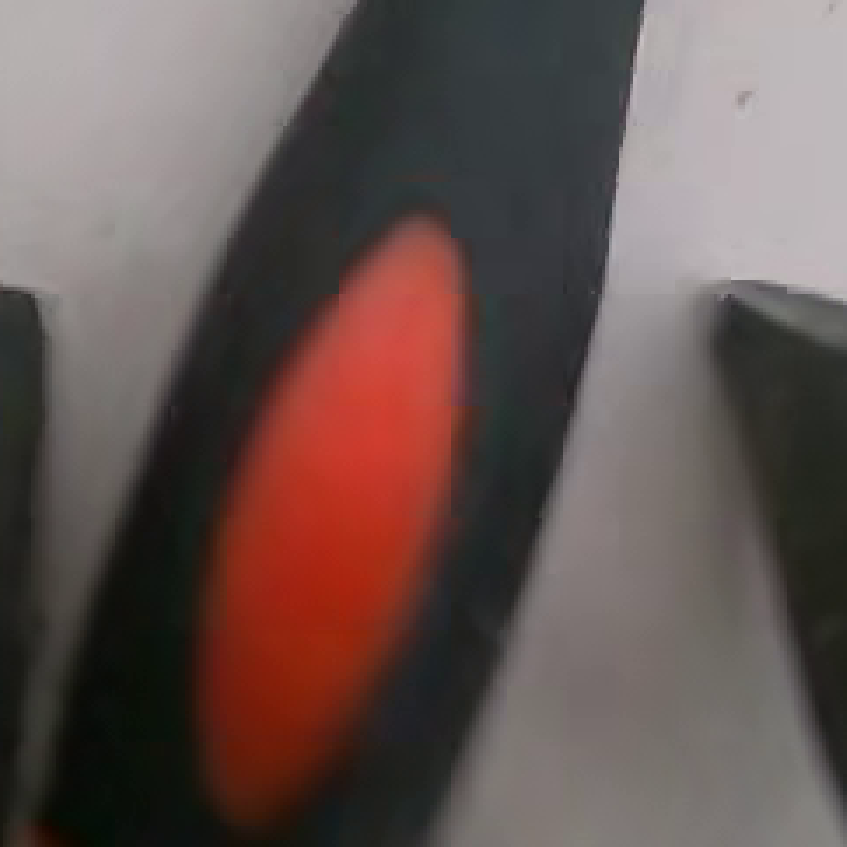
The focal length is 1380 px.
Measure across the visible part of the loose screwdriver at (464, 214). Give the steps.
Real span ≈ 2.2 cm
Edge pixels: (279, 147), (604, 265)
Span in the image = √((604 - 279)² + (265 - 147)²) = 346 px
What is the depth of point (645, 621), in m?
0.09
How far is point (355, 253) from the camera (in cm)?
8.1
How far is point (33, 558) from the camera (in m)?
0.09
